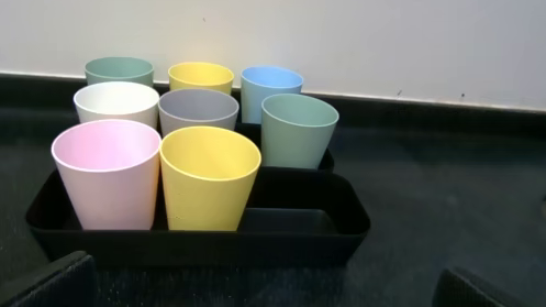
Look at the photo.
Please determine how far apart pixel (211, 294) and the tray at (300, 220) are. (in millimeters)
124 millimeters

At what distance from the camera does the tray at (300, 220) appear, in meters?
The camera is 0.353 meters from the tray at (300, 220).

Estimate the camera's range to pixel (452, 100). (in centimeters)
Its depth is about 58.3 centimeters.

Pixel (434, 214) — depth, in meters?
Maybe 0.394 meters.

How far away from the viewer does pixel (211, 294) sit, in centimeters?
Roughly 26.2 centimeters.

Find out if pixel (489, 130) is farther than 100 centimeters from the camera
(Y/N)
N

